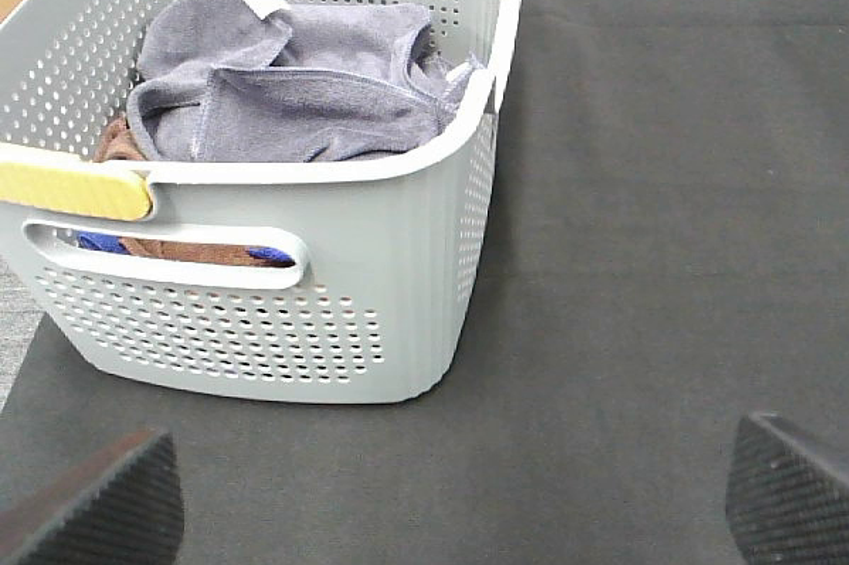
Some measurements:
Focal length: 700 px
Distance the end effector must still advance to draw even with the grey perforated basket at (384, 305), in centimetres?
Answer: About 19.9 cm.
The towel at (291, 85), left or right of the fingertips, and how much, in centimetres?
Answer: My estimate is 9.3 cm to the left.
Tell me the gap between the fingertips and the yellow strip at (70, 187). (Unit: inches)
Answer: About 8.3 in straight-line.
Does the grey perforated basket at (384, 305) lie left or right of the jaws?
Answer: Pretty sure it's left.
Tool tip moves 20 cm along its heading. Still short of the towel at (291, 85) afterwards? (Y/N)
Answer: Y
